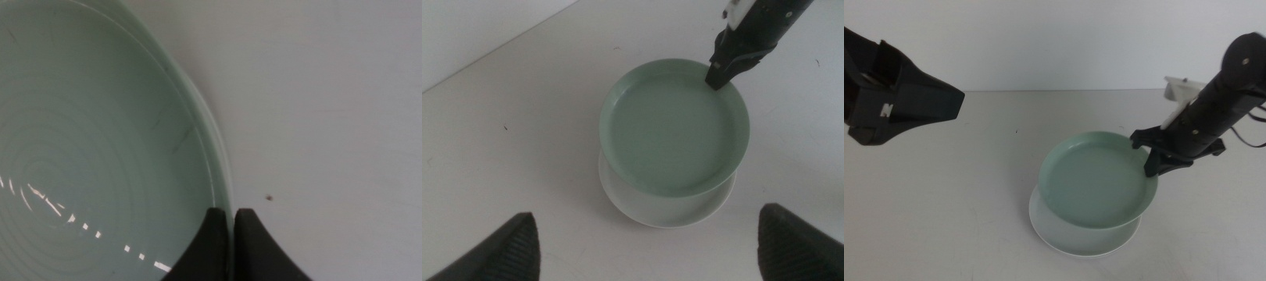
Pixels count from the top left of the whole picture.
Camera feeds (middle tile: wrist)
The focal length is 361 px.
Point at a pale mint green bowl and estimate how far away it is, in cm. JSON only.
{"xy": [673, 127], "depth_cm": 45.7}
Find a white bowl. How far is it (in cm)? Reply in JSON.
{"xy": [623, 199], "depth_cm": 48.6}
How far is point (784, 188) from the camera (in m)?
0.490
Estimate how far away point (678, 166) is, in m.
0.441
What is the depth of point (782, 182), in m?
0.495
